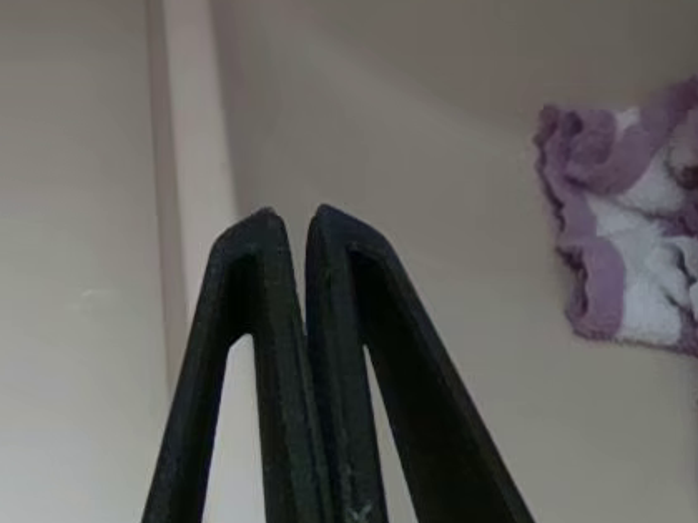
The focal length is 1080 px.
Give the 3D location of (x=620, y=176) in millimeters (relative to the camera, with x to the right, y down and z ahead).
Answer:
(108, -34, 460)

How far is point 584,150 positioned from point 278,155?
0.134 metres

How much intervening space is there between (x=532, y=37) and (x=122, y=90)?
172mm

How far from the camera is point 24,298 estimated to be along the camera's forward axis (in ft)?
1.081

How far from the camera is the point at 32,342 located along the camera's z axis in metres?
0.317

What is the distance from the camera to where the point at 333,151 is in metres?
0.441

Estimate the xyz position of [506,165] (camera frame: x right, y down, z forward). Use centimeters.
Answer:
(6.5, -4.1, 47.9)

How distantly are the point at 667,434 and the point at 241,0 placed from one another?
22.6 cm

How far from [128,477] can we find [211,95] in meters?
0.114

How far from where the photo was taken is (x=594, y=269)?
434mm

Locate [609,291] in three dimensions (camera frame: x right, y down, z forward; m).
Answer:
(0.097, 0.012, 0.431)

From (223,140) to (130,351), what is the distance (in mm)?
71

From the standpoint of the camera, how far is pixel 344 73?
0.449 m

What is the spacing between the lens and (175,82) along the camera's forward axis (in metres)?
0.322

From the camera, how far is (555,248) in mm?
452

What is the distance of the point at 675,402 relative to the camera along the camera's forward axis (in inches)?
16.31

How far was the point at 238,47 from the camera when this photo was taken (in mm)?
404
